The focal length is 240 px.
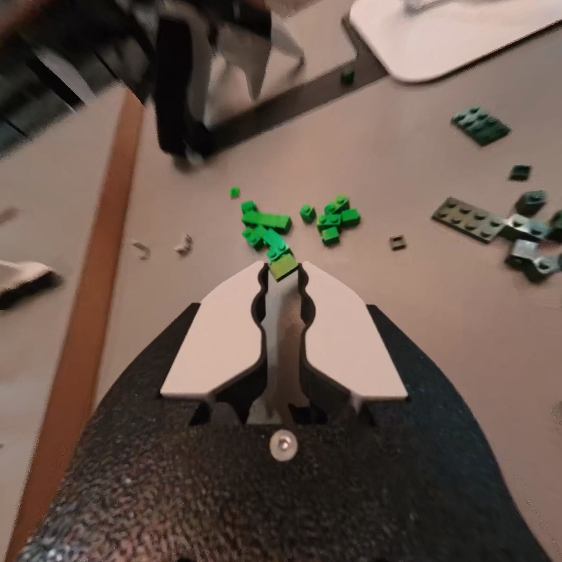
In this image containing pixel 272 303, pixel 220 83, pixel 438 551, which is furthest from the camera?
pixel 220 83

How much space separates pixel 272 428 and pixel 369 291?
0.353 ft

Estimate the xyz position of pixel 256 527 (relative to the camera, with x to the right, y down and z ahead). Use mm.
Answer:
(-4, 41, 39)

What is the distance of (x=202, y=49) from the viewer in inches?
8.32

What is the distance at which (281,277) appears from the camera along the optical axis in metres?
0.141

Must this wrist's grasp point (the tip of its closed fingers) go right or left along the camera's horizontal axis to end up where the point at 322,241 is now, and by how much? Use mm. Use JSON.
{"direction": "right", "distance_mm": 28}

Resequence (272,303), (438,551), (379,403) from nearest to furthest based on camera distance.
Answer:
1. (438,551)
2. (379,403)
3. (272,303)

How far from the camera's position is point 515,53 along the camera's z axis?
167 mm

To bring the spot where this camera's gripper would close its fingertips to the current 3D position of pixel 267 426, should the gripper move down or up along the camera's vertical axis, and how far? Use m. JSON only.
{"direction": "down", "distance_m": 0.042}

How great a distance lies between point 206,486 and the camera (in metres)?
0.044

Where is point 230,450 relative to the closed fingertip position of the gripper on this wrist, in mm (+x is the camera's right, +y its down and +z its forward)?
(-11, 44, -95)

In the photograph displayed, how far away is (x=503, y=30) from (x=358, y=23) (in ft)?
0.422

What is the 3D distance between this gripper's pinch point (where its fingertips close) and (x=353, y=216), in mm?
58

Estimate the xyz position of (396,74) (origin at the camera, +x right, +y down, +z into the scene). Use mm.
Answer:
(94, -168, 192)

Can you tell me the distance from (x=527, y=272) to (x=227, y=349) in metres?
0.146

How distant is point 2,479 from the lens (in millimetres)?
144

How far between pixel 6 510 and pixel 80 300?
0.129m

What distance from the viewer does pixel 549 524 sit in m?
0.086

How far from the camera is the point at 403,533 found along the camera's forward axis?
3.9 cm

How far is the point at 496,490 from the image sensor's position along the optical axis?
0.154 feet

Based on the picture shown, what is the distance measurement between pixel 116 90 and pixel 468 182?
433 millimetres

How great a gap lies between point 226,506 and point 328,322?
58 mm

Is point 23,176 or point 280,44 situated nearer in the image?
point 280,44

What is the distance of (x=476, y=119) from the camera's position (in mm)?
155

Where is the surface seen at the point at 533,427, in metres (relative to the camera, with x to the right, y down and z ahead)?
(0.104, 0.060, 0.097)

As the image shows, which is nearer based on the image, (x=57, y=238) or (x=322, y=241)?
(x=322, y=241)
